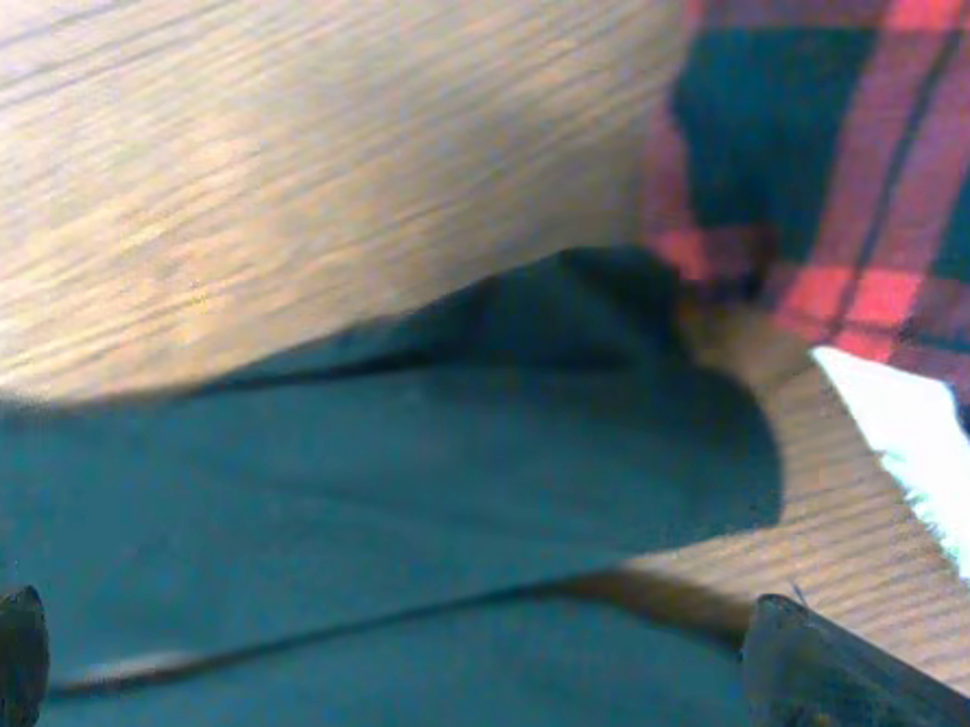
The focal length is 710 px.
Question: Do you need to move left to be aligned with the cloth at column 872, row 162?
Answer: No.

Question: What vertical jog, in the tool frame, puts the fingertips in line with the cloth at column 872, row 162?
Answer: You'd move 2.1 in up.

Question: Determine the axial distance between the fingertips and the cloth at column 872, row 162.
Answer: 3.5 in from the fingertips.

